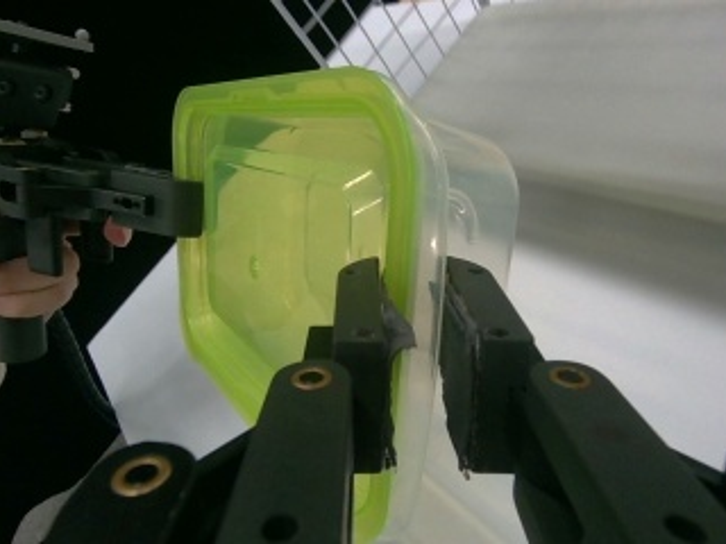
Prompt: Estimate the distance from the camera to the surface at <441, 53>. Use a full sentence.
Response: In camera coordinates, the surface at <441, 53> has a depth of 415 mm.

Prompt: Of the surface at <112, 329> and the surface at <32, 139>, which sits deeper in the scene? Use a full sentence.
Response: In this photo, of the surface at <112, 329> and the surface at <32, 139>, the more distant one is the surface at <112, 329>.

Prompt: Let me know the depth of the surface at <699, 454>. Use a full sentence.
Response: Looking through the camera, the surface at <699, 454> is about 183 mm away.

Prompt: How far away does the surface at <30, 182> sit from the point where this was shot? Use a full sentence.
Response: The surface at <30, 182> is at a depth of 190 mm.

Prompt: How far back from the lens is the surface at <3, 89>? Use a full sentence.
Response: The surface at <3, 89> is at a depth of 220 mm.

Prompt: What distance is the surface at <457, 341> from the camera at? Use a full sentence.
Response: Relative to the camera, the surface at <457, 341> sits at a depth of 86 mm.

